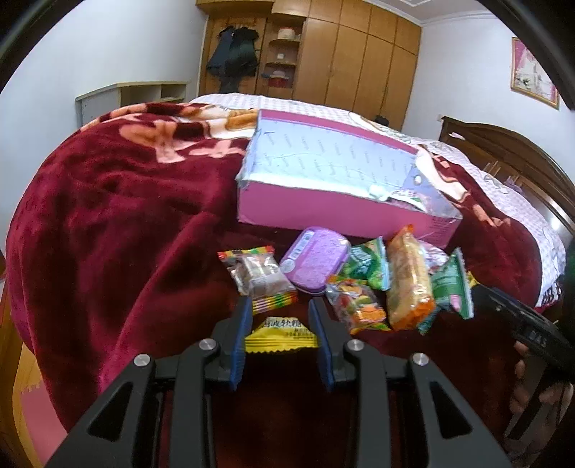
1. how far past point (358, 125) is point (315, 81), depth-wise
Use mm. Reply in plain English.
1379 mm farther.
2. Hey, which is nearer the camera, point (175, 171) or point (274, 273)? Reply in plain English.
The closer one is point (274, 273).
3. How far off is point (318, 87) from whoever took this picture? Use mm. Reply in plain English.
2240 mm from the camera.
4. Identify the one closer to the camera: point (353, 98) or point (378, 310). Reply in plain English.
The closer one is point (378, 310).
